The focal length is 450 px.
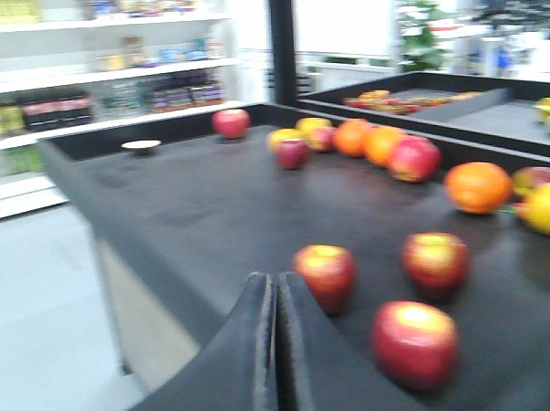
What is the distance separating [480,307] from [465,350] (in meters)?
0.088

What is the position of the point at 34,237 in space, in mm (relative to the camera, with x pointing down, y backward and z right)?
(168, -2372, -1250)

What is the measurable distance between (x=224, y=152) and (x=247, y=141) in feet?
0.402

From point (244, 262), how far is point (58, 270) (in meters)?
1.670

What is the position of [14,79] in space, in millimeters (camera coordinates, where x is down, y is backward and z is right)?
(-759, -2724, -1568)

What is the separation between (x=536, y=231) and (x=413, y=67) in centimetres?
198.0

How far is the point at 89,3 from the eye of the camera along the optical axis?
271.4 cm

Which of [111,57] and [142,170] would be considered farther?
[111,57]

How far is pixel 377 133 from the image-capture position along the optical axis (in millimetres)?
1030

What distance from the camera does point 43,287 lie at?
1.933 meters

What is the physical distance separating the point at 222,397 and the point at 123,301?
1.180 m

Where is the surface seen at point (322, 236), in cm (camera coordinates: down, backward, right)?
(5.1, -74.4, 7.8)

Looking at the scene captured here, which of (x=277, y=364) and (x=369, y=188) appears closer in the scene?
(x=277, y=364)

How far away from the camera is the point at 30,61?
2.751 m

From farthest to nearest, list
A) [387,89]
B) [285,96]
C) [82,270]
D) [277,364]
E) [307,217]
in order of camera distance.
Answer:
[82,270] → [387,89] → [285,96] → [307,217] → [277,364]

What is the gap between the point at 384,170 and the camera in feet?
3.404

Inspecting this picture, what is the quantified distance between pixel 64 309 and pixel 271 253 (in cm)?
138.7

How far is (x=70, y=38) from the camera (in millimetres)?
2841

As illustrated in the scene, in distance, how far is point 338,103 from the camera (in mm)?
1699

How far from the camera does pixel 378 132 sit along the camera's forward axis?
1030mm

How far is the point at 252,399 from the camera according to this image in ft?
0.213

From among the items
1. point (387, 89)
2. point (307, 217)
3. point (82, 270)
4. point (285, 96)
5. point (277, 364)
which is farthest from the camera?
point (82, 270)

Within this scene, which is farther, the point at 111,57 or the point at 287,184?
the point at 111,57
